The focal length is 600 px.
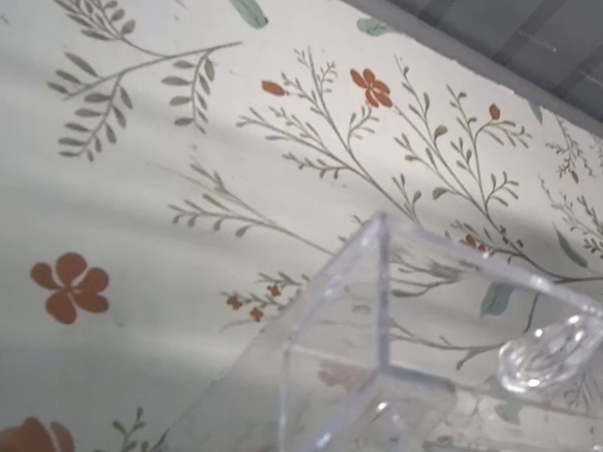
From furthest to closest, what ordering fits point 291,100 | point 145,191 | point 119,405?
point 291,100 > point 145,191 > point 119,405

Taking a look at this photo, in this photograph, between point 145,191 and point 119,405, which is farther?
point 145,191

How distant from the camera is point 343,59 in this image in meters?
0.27

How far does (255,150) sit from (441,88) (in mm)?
117

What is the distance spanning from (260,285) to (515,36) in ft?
0.83

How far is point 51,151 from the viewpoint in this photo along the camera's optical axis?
0.611ft

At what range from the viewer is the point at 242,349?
0.18 metres

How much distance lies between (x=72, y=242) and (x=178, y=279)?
0.082 ft

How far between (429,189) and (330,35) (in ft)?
0.23

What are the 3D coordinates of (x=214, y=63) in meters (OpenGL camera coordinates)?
(-0.025, 0.048, -0.230)

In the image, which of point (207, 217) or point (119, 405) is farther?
point (207, 217)

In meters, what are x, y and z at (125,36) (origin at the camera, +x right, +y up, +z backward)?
(-0.048, 0.050, -0.218)

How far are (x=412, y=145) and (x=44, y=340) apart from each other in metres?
0.16

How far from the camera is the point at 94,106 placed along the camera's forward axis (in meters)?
0.20

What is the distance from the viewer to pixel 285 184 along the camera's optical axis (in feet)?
0.72

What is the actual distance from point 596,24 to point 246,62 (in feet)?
0.78

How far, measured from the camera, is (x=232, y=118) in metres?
0.22

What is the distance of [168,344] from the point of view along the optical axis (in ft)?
0.56

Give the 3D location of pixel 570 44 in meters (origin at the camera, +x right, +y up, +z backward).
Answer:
(0.167, 0.109, -0.371)

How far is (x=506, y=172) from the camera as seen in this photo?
0.954 feet

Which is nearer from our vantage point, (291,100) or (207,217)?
(207,217)

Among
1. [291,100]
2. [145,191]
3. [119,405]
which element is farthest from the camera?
[291,100]

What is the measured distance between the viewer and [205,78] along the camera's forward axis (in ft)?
0.74
